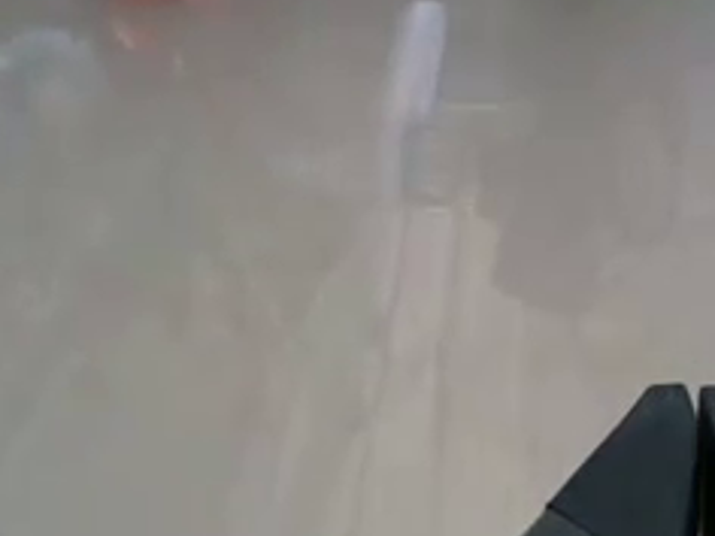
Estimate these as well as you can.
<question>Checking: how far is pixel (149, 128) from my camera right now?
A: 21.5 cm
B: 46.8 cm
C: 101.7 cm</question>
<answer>B</answer>
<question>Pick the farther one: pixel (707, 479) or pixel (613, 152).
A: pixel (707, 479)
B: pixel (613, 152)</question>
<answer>B</answer>
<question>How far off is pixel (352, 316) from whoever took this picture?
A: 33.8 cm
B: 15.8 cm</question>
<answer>A</answer>
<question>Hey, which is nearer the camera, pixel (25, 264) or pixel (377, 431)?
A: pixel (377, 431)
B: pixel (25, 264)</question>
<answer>A</answer>
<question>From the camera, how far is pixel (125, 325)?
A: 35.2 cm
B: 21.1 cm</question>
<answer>A</answer>
